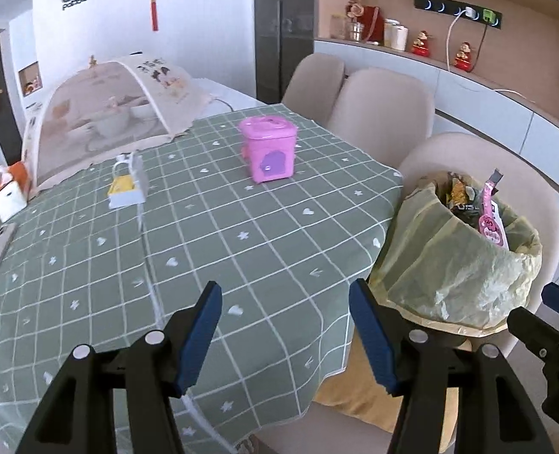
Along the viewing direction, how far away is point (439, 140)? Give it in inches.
16 in
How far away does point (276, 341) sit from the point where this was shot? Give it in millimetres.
237 mm
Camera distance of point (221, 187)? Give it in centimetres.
42 cm
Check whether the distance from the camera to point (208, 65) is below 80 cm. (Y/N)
N
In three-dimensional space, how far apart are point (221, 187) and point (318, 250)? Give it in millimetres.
195 mm
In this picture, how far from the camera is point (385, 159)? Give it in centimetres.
94 cm
